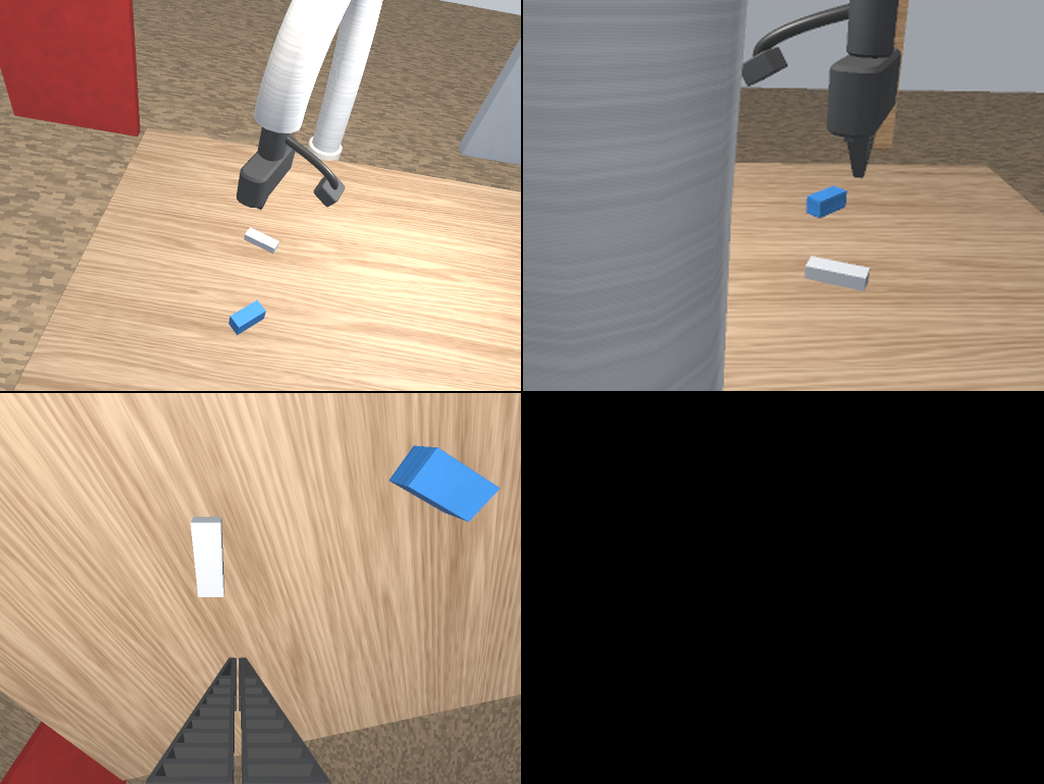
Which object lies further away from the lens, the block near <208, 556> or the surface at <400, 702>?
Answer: the surface at <400, 702>
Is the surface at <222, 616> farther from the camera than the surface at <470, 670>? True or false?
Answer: false
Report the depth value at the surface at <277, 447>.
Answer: approx. 188 millimeters
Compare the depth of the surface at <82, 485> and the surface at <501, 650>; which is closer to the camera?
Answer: the surface at <82, 485>
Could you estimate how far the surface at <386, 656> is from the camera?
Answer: approx. 311 millimeters
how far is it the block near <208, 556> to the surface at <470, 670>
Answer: approx. 340 millimeters
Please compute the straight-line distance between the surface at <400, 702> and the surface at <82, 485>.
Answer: approx. 430 millimeters
